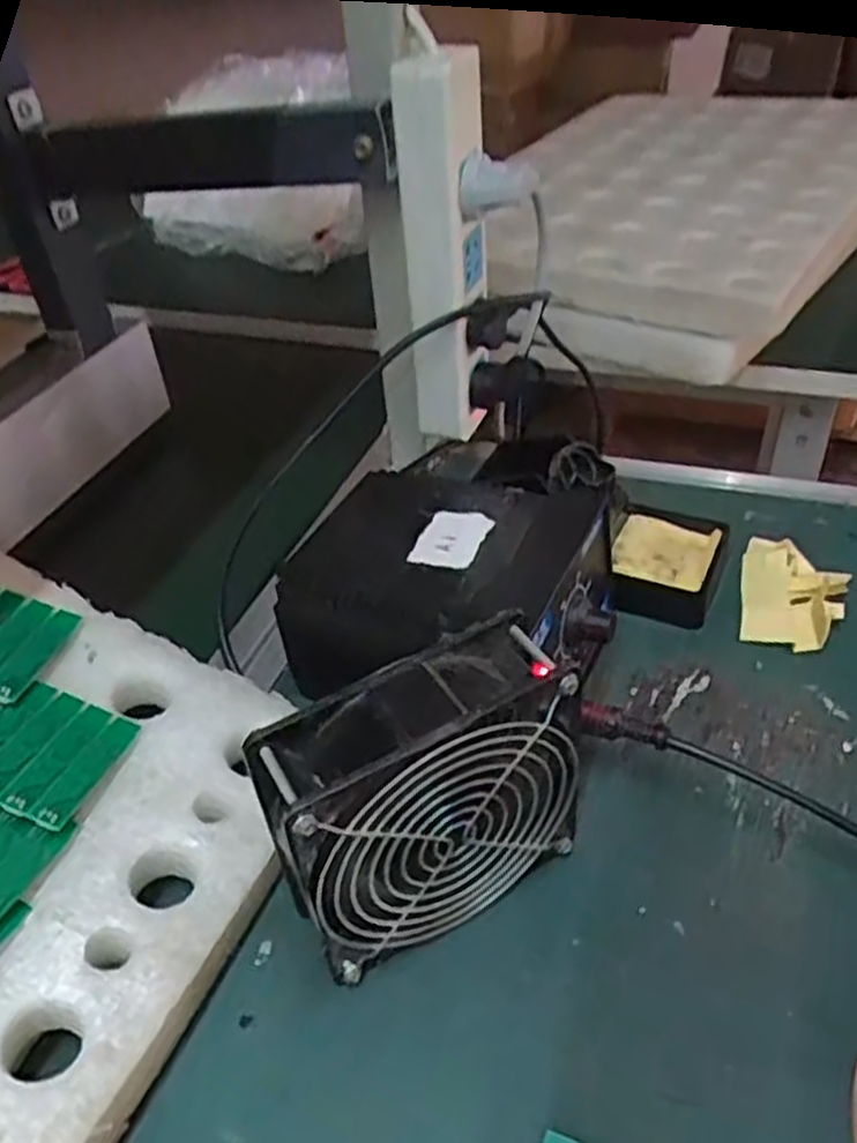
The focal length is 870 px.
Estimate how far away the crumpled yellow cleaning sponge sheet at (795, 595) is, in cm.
48.5
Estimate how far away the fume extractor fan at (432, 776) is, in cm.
34.1
